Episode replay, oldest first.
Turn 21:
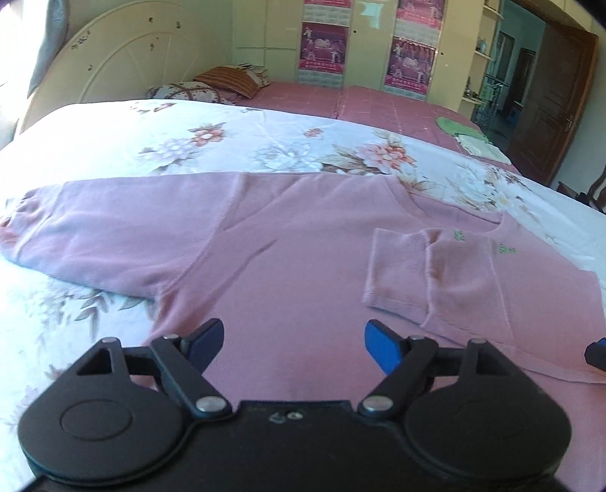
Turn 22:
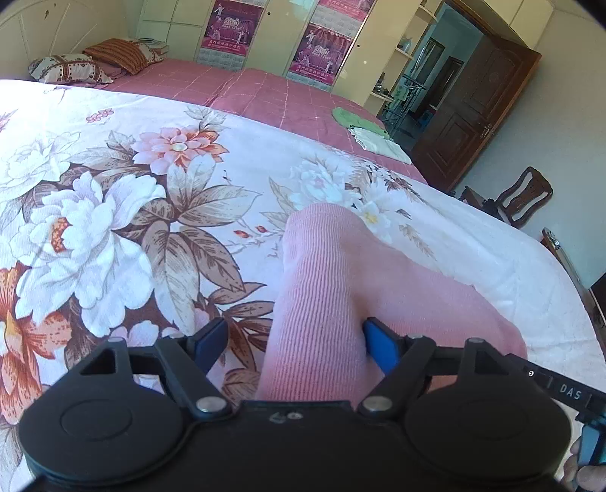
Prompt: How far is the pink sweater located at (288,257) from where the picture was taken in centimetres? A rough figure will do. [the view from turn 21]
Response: about 24 centimeters

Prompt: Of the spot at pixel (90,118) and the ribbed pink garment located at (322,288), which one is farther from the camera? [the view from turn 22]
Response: the spot at pixel (90,118)

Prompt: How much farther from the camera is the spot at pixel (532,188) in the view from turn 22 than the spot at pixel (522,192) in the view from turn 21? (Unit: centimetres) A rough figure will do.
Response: 130 centimeters

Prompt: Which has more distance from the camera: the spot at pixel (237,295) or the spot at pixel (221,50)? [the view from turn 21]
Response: the spot at pixel (221,50)

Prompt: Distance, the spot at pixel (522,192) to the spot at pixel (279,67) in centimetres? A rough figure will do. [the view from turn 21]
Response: about 232 centimeters

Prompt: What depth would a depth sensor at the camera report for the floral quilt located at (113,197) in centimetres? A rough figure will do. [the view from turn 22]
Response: about 18 centimeters

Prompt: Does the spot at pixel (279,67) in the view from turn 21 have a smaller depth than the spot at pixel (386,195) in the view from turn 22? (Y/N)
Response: N

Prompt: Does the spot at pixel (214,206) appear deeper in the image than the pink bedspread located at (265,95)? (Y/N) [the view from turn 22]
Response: N

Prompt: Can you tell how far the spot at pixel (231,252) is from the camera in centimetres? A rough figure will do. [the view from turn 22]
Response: about 19 centimeters

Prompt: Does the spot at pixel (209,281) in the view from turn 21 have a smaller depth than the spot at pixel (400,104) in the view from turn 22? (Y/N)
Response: Y

